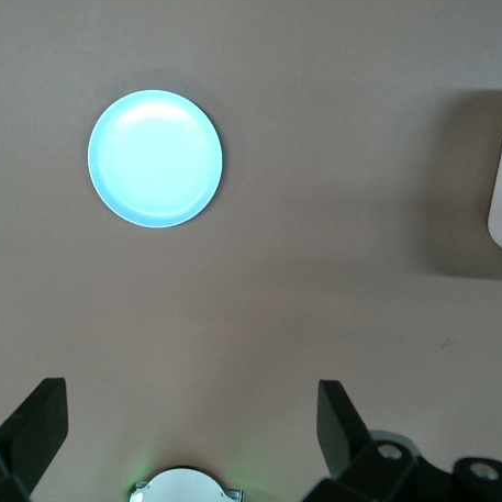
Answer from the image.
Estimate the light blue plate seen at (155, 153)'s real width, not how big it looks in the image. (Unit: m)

0.183 m

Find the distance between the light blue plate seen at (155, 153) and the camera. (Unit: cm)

58.8 cm

